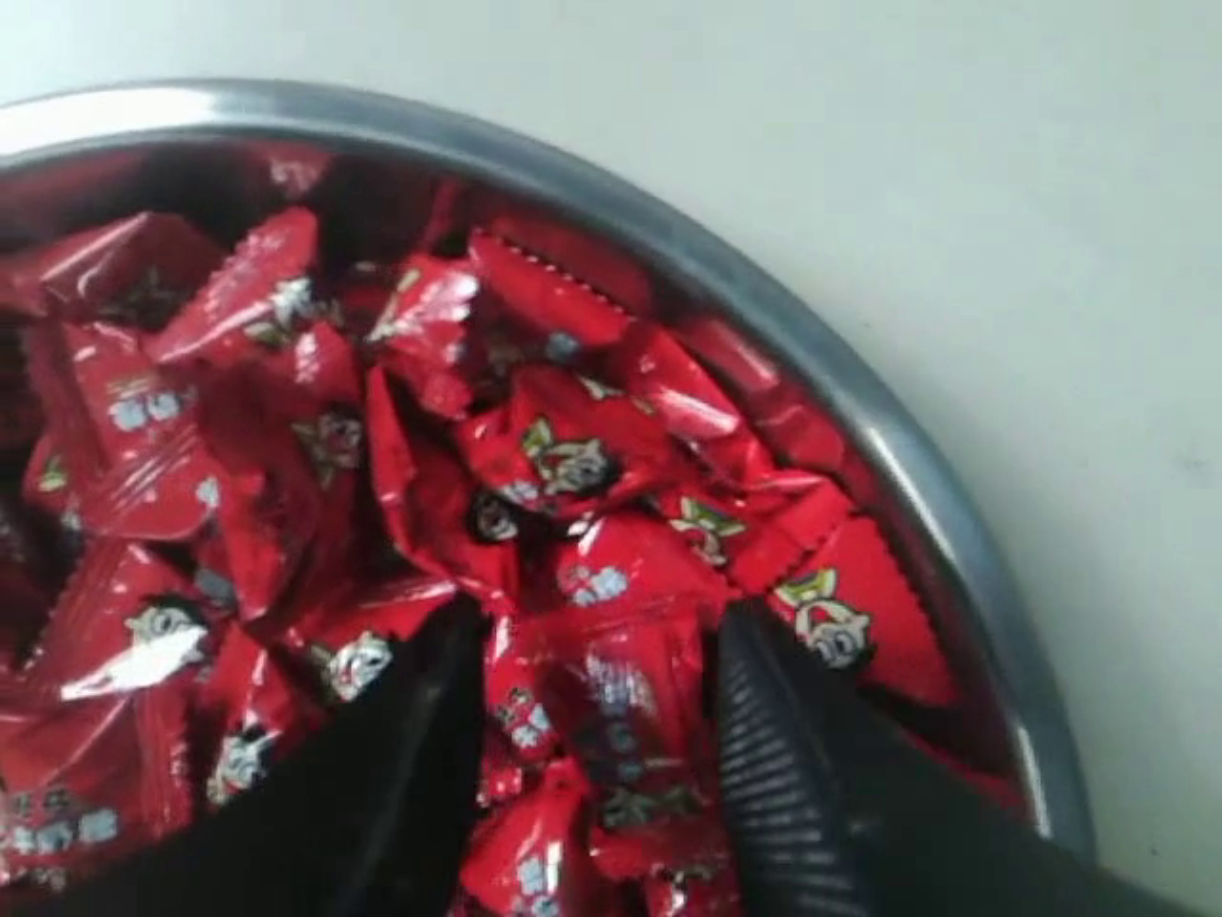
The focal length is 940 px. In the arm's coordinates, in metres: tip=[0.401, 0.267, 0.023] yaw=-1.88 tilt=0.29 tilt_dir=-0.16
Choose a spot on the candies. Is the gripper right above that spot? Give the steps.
Candies: at (556, 461)
Where the gripper would land: (607, 624)
Gap right in the picture ~ -0.008 m
Gap up in the picture ~ 0.025 m
Picture right, in the arm's axes = (cos(yaw), sin(yaw)) = (cos(-1.88), sin(-1.88)) = (-0.304, -0.953)
Picture up, in the arm's axes = (-sin(yaw), cos(yaw)) = (0.953, -0.304)
Move = gap right * picture right + gap up * picture up = -0.008 * (-0.304, -0.953) + 0.025 * (0.953, -0.304) = (0.026, 0.000) m
Target = tip + move = (0.401, 0.267) + (0.026, 0.000) = (0.427, 0.267) m
Length of the move = sqrt(0.026**2 + 0.000**2) = 0.026 m
Lined up (within 0.02 m)? 0.026 >= 0.02, so no
